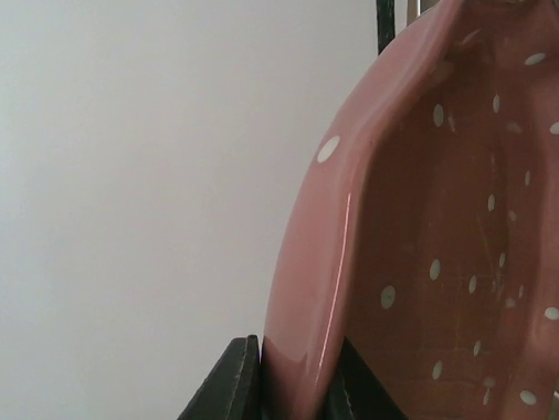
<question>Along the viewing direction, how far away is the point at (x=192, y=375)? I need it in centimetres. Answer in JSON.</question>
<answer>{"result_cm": 52.6}</answer>
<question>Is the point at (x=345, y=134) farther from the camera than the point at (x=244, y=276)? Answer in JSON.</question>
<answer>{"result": false}</answer>
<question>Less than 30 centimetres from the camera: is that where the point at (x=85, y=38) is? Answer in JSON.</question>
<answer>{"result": false}</answer>
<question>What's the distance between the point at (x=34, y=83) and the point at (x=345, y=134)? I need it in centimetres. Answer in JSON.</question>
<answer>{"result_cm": 38.2}</answer>
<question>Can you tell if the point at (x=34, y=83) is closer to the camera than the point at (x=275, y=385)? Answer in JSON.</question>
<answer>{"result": false}</answer>
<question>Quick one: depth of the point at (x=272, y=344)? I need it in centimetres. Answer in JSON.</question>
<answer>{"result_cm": 8.2}</answer>
